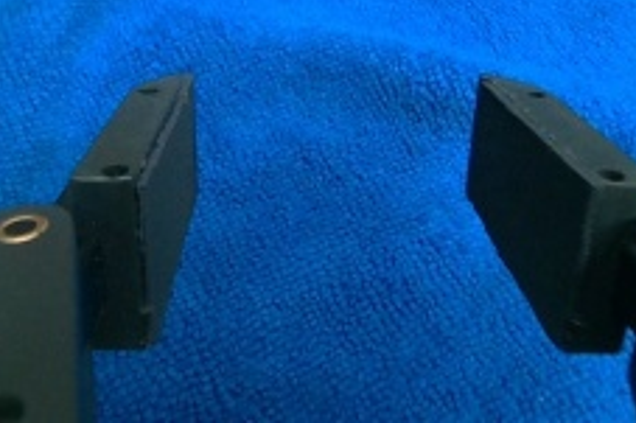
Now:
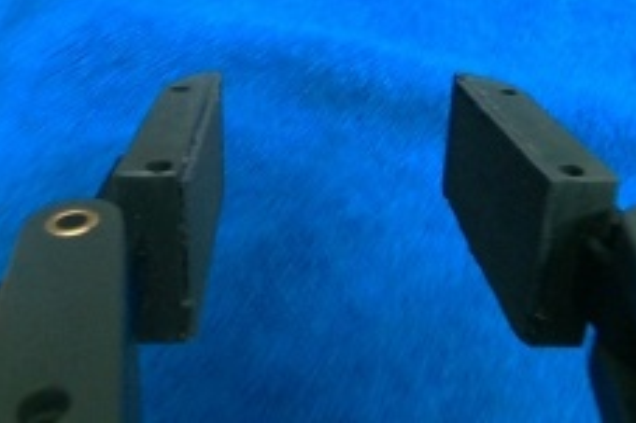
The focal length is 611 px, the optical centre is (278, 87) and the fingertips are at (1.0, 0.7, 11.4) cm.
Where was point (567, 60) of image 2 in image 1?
out of view
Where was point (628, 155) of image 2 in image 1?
out of view
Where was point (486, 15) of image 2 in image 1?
[561, 21]
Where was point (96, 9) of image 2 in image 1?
[163, 10]
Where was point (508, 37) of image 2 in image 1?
[585, 45]
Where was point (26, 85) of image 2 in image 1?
[94, 90]
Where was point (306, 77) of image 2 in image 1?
[384, 85]
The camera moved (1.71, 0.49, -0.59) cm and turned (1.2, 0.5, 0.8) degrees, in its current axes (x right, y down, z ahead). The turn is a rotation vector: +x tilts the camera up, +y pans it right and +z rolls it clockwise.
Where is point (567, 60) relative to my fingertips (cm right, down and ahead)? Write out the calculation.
In image 1: out of view, so can't triangulate
Depth ≈ 16.9 cm
Right of the camera = (x - centre x) * depth / focal length = (567 - 278) * 16.9 / 611 = 8.0 cm
Down from the camera = (y - centre y) * depth / focal length = (60 - 87) * 16.9 / 611 = -0.7 cm
Offset = (right, down, depth) - fingertips = (8.0, -0.7, 16.9) - (1.0, 0.7, 11.4) = (7.0, -1.4, 5.5) cm
Is that point where the fingertips would close? no
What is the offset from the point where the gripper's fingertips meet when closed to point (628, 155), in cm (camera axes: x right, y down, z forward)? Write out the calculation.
In image 1: out of view, so can't triangulate
Depth ≈ 15.7 cm
Right of the camera = (x - centre x) * depth / focal length = (628 - 278) * 15.7 / 611 = 9.0 cm
Down from the camera = (y - centre y) * depth / focal length = (155 - 87) * 15.7 / 611 = 1.7 cm
Offset = (right, down, depth) - fingertips = (9.0, 1.7, 15.7) - (1.0, 0.7, 11.4) = (8.0, 1.0, 4.3) cm
Is that point where the fingertips would close? no
